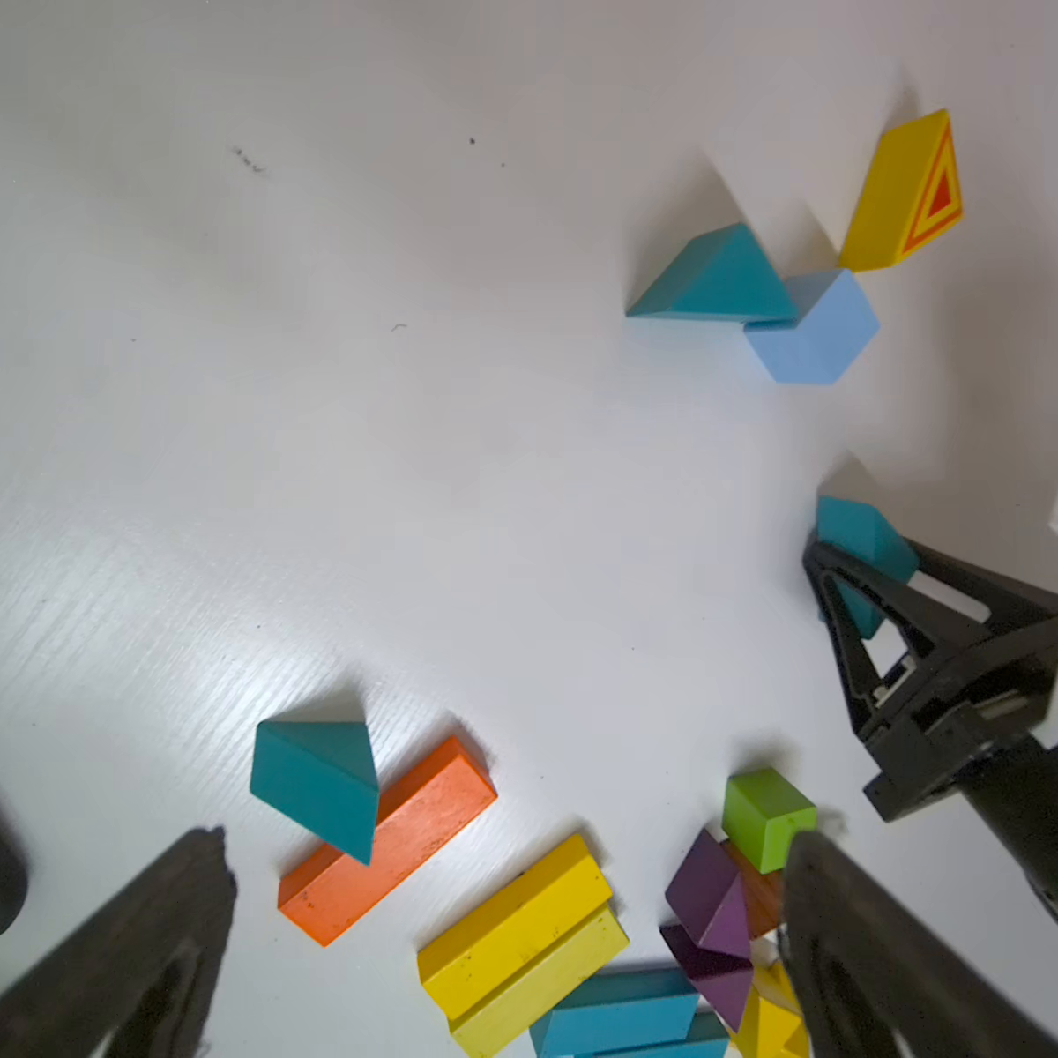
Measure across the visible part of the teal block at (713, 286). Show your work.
Physical size: about 3.2 cm
Endpoints: (712, 320), (716, 230)
Apparent size = sqrt((716 - 712)^2 + (320 - 230)^2) = 90 px
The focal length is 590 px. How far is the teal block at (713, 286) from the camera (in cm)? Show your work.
Depth = focal length * physical size / apparent size = 590 * 3.2 / 90 = 21.0 cm
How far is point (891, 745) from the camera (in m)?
0.229
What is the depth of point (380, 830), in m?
0.232
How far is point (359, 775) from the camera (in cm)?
20.5
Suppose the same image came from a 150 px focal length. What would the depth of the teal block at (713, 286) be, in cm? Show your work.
Depth = focal length * physical size / apparent size = 150 * 3.2 / 90 = 5.3 cm
